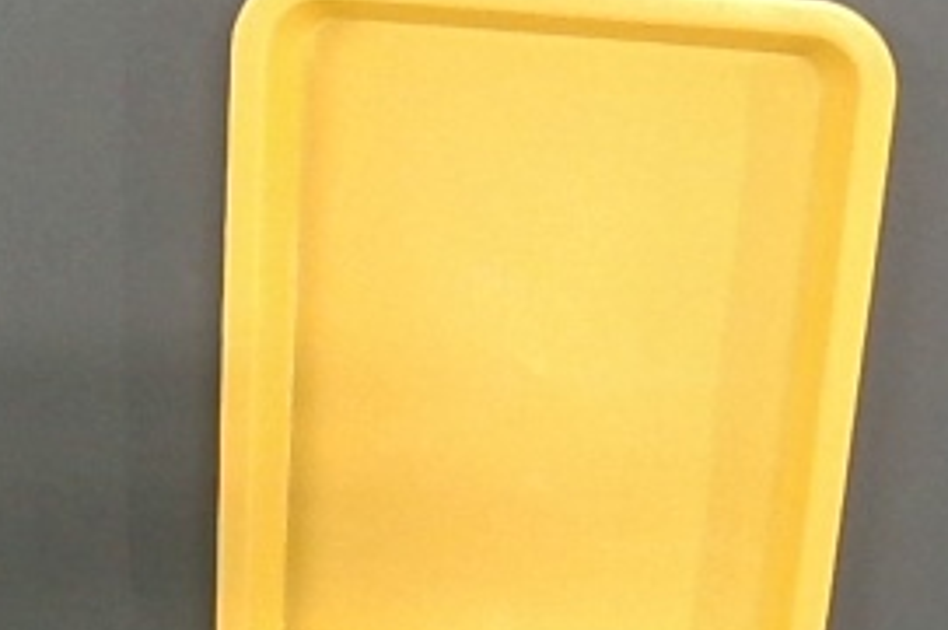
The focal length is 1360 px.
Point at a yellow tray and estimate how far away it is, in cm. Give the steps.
Location: (554, 229)
Endpoints: (224, 337), (855, 385)
Size in pixels = sqrt((855 - 224)^2 + (385 - 337)^2) = 633 px
Physical size: about 26.3 cm
Depth = focal length * physical size / size in pixels = 1360 * 26.3 / 633 = 56.5 cm
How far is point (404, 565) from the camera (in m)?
0.61
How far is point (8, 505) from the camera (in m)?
0.61
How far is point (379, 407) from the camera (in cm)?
59.5
